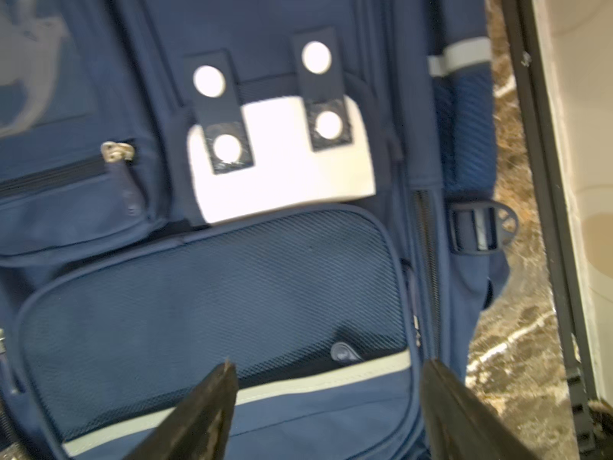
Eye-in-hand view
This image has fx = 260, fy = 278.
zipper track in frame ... Yes
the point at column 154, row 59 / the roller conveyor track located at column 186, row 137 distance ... Not in frame
